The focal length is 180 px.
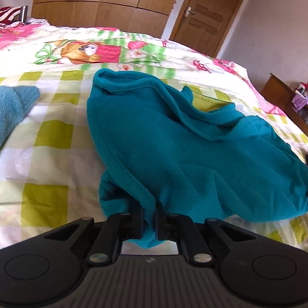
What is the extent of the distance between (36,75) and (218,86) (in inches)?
21.97

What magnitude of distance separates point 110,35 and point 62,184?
766mm

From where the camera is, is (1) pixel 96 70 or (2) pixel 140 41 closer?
(1) pixel 96 70

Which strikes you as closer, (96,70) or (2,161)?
(2,161)

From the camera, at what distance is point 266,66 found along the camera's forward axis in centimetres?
179.0

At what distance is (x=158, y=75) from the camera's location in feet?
1.578

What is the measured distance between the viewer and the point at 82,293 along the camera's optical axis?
37mm

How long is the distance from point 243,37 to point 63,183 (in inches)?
122.04

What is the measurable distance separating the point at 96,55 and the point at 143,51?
17.3 centimetres

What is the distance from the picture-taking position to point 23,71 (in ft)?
1.075

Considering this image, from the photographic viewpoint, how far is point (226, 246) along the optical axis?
65mm

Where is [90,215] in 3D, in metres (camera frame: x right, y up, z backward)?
(-0.067, -0.065, -0.170)

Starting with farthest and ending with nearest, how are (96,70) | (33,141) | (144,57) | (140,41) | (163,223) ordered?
1. (140,41)
2. (144,57)
3. (96,70)
4. (33,141)
5. (163,223)

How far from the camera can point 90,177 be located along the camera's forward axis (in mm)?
202

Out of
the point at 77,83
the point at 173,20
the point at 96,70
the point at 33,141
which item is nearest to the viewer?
the point at 33,141

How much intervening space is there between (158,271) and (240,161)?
247mm

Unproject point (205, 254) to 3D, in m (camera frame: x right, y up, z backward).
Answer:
(0.021, -0.039, -0.059)

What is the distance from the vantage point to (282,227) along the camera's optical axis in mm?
229

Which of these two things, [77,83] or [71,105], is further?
[77,83]

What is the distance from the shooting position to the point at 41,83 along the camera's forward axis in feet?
1.034

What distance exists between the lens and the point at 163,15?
5.395 feet

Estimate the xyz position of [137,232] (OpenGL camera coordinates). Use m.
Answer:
(-0.009, -0.044, -0.092)

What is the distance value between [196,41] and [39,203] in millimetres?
3058
